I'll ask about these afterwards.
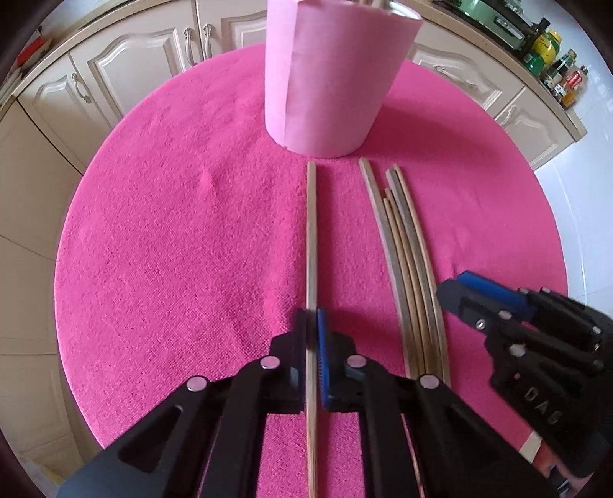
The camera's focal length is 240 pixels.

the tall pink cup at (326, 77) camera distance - 89 millimetres
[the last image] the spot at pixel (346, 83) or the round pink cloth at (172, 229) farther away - the round pink cloth at (172, 229)
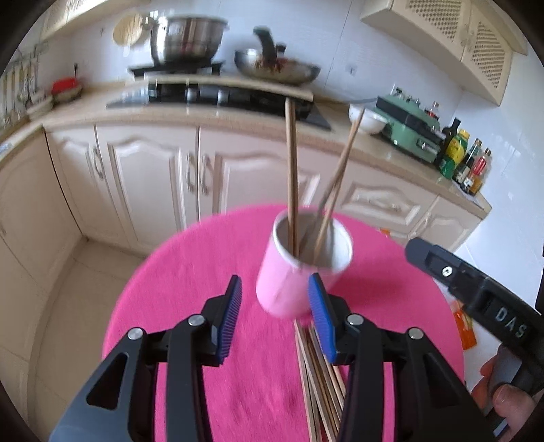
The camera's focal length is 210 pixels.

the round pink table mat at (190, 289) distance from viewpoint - 240 millimetres
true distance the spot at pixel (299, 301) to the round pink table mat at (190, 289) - 135 millimetres
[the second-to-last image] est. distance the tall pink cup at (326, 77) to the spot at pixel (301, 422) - 180 millimetres
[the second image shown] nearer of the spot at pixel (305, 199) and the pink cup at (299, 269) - the pink cup at (299, 269)
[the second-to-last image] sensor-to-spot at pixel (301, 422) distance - 108 millimetres
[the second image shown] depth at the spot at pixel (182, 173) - 585 millimetres
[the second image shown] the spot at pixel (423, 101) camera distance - 783 millimetres
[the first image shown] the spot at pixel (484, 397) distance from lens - 122 millimetres
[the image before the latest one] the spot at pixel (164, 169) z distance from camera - 136 millimetres
